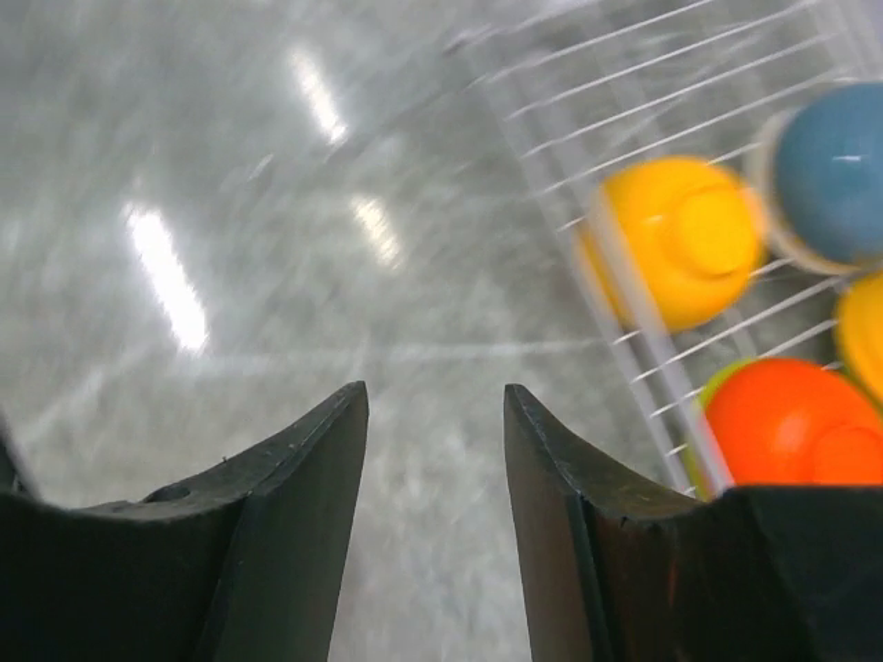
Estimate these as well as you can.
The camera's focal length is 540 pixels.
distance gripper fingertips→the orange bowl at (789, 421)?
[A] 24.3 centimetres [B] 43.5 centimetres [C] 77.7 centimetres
[A] 24.3 centimetres

